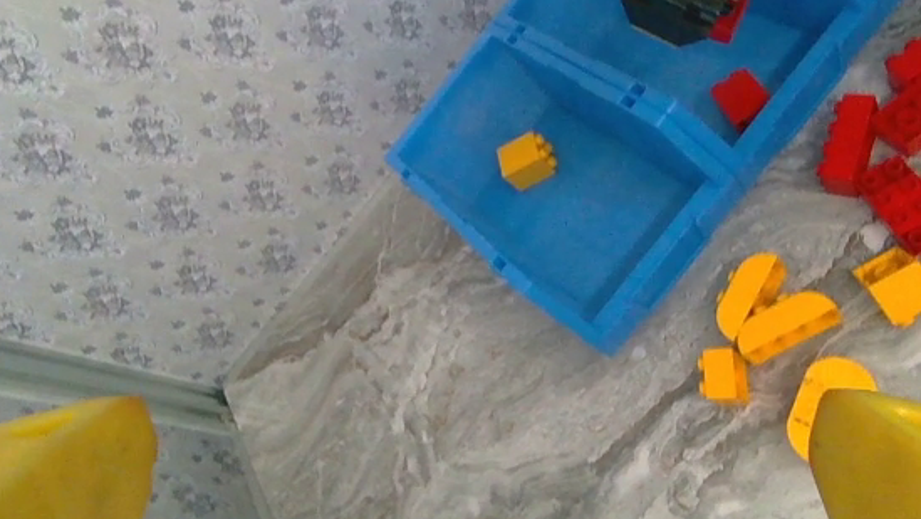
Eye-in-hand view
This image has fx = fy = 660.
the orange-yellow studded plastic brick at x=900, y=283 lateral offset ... Right 9.9 inches
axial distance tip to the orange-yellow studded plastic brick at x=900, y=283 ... 10.2 inches
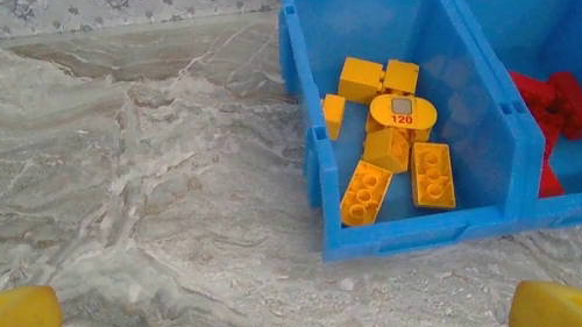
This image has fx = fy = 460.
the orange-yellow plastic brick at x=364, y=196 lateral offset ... Right 2.9 inches
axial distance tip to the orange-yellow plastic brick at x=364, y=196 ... 10.8 inches
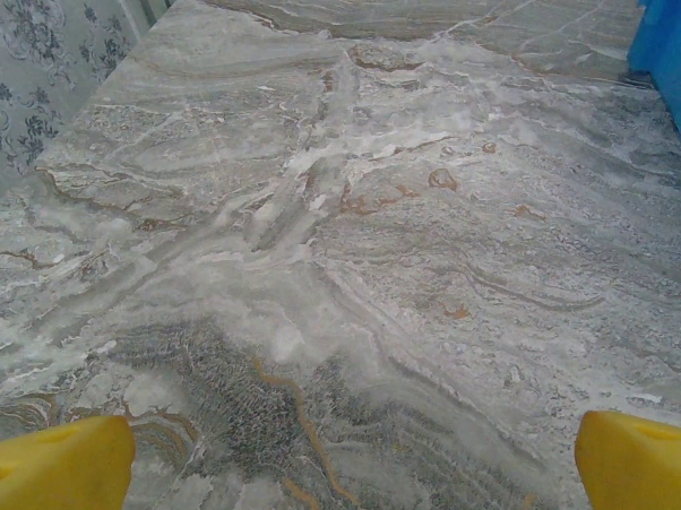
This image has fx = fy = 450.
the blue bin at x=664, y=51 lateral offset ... Right 6.6 inches
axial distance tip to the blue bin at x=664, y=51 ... 7.7 inches
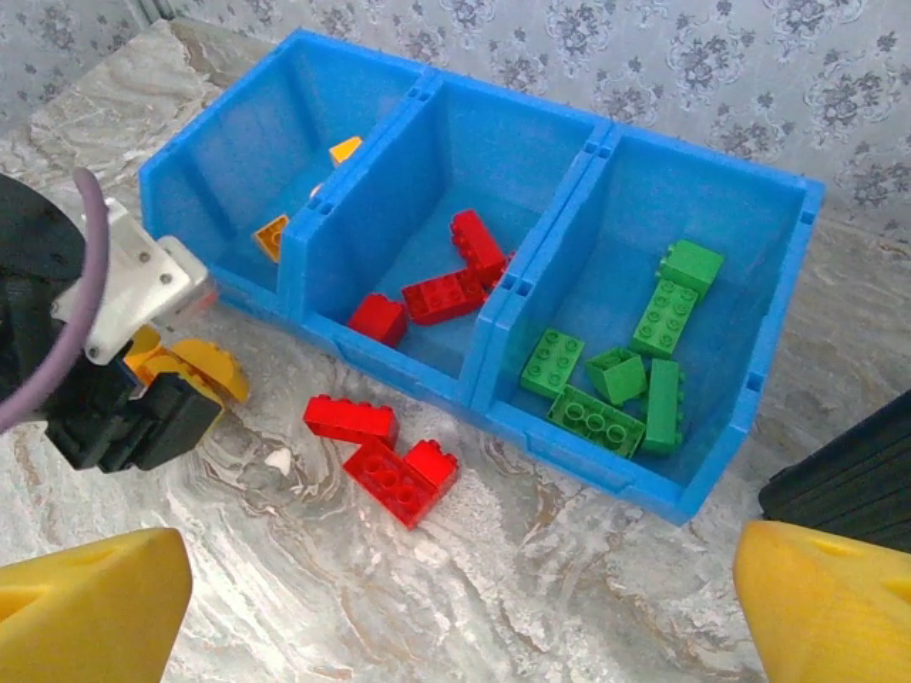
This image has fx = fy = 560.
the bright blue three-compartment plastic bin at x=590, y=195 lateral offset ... Right 3.6 inches
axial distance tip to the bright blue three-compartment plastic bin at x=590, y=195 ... 12.6 inches
